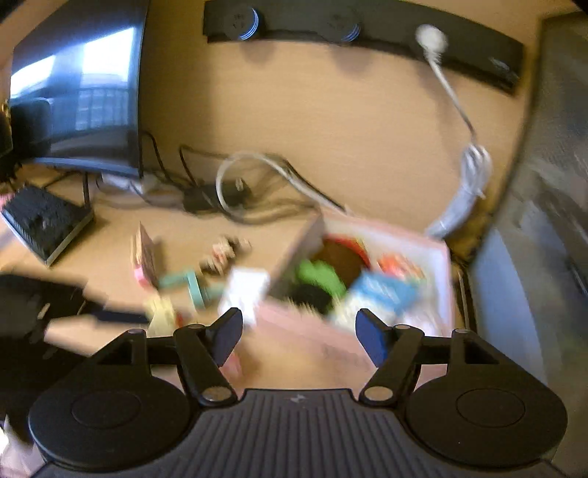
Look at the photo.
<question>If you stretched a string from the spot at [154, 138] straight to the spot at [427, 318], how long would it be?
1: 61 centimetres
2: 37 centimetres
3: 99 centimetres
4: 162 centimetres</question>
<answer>1</answer>
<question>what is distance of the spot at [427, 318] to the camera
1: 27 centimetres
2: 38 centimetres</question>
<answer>1</answer>
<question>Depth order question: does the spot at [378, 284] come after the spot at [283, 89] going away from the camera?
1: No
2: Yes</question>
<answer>1</answer>
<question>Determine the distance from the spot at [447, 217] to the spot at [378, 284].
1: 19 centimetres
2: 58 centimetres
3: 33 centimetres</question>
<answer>1</answer>
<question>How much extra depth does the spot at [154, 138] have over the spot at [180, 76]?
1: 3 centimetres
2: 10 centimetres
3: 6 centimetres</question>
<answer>2</answer>
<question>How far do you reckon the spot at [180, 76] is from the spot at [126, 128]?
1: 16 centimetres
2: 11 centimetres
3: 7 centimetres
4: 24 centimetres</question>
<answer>1</answer>
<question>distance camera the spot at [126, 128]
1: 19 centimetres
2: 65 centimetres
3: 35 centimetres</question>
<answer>3</answer>
